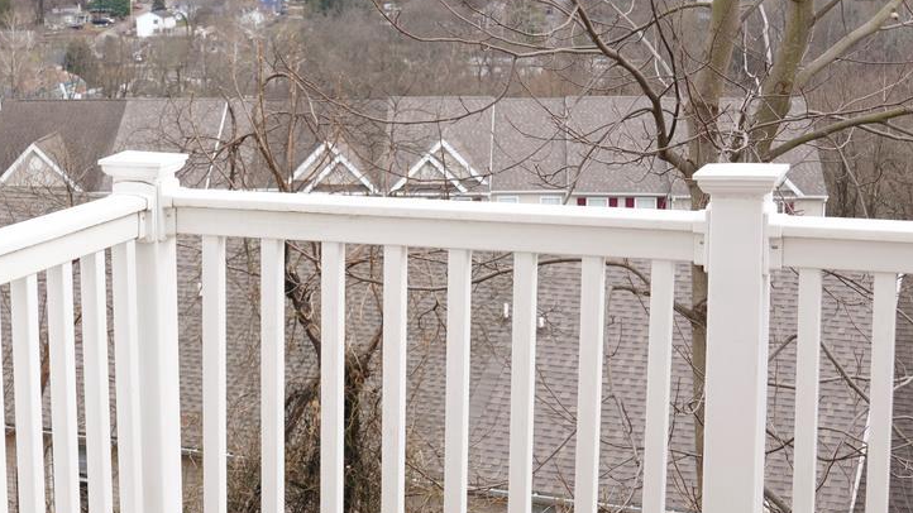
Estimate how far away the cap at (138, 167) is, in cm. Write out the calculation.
Opposite edges: (99, 166), (188, 160)
True size ≈ 19.1 cm
Apparent size = sqrt((188 - 99)^2 + (166 - 160)^2) = 89 px
Focal length ≈ 1720 px
Depth = focal length * true size / apparent size = 1720 * 19.1 / 89 = 369.1 cm
